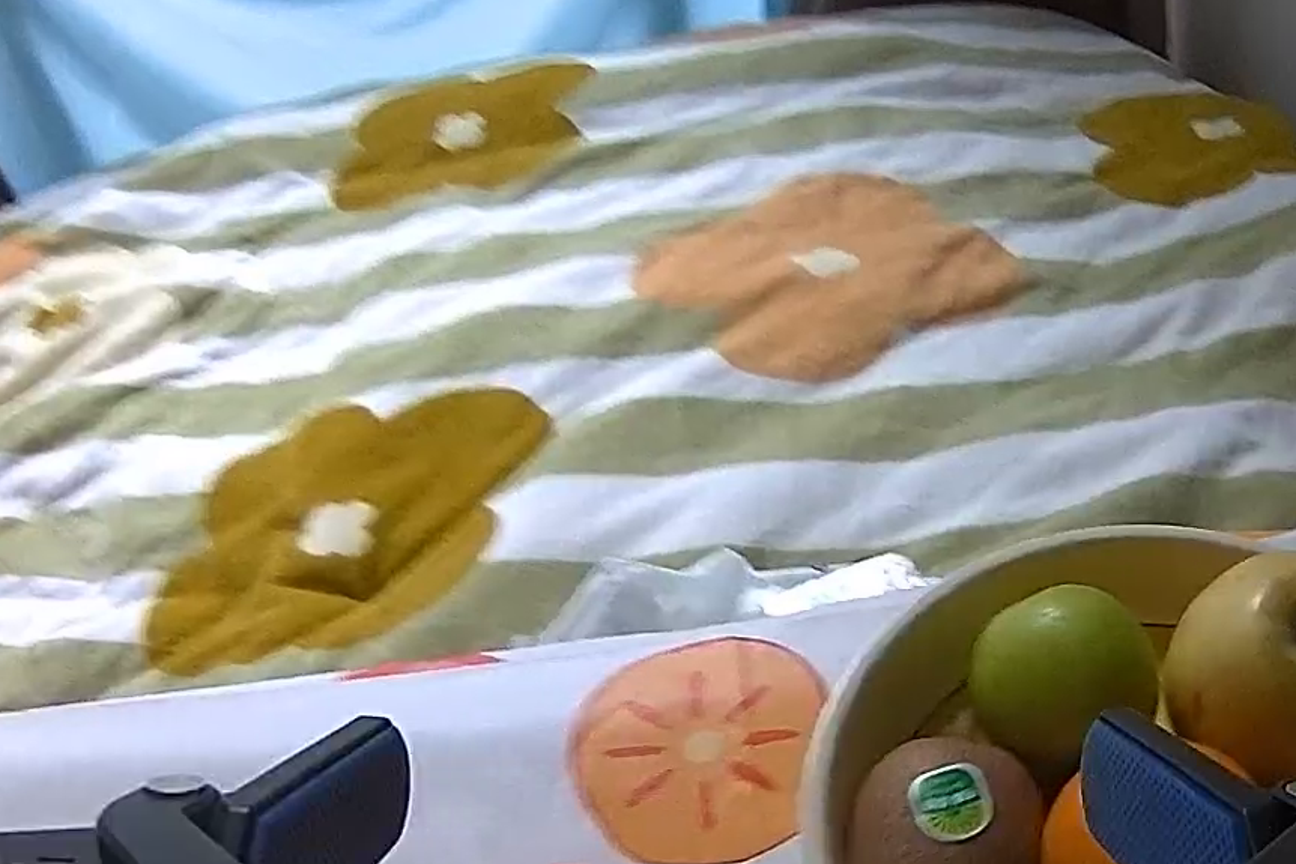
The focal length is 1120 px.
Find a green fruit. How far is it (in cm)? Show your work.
Pixel: (1068, 655)
Edges: (987, 731), (1134, 616)
Size in the image = √((1134 - 987)² + (731 - 616)²) = 187 px
Physical size ≈ 4.9 cm
Distance = focal length · physical size / size in the image = 1120 · 4.9 / 187 = 29.3 cm
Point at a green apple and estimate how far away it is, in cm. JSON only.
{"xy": [1286, 663], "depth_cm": 25.8}
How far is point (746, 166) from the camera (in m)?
0.98
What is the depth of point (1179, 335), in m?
0.75
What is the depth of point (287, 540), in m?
0.69
